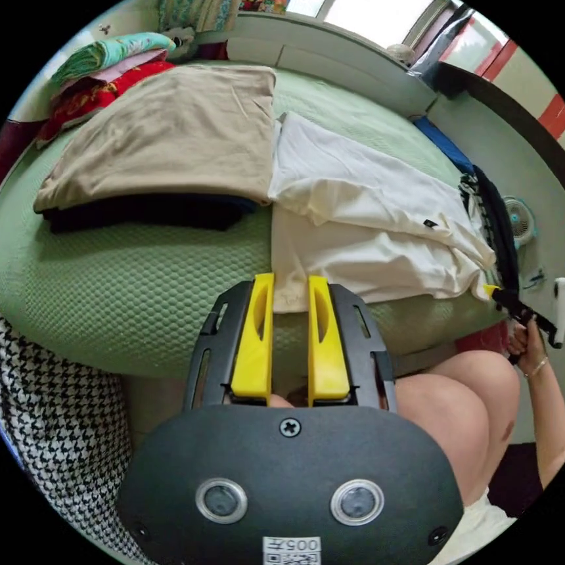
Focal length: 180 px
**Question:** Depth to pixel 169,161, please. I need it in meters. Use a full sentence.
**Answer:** Seen from the camera, pixel 169,161 lies at a depth of 0.131 m.

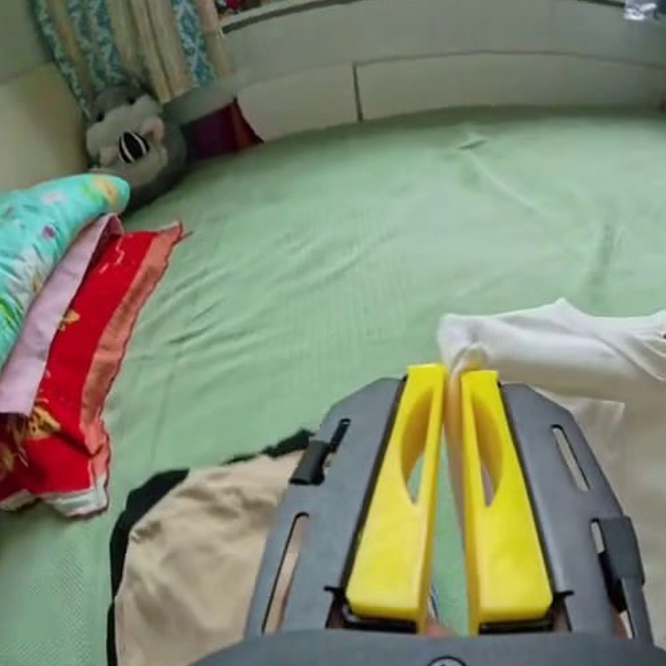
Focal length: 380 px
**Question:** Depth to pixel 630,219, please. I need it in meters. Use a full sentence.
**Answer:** Seen from the camera, pixel 630,219 lies at a depth of 0.501 m.

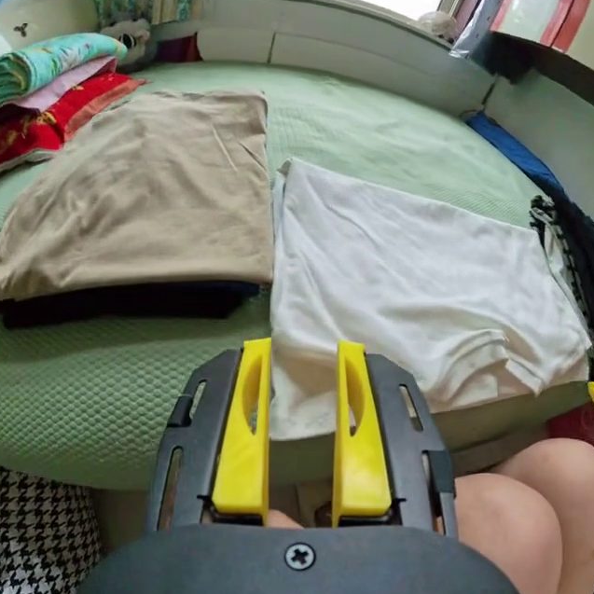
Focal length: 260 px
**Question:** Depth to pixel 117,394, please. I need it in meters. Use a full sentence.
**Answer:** Seen from the camera, pixel 117,394 lies at a depth of 0.162 m.

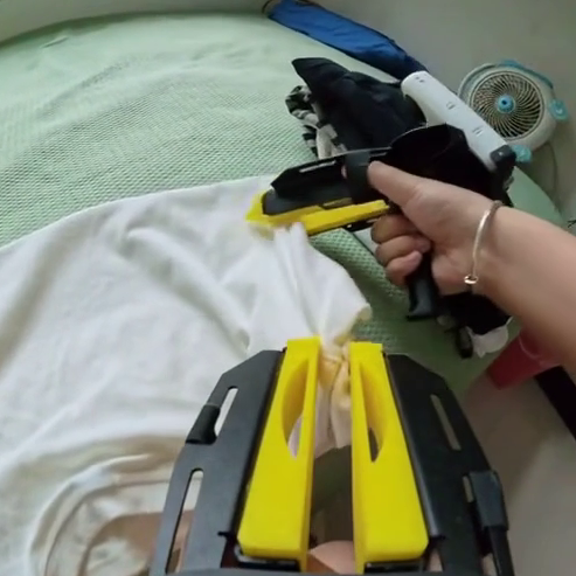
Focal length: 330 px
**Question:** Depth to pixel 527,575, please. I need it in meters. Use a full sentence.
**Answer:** Seen from the camera, pixel 527,575 lies at a depth of 0.535 m.

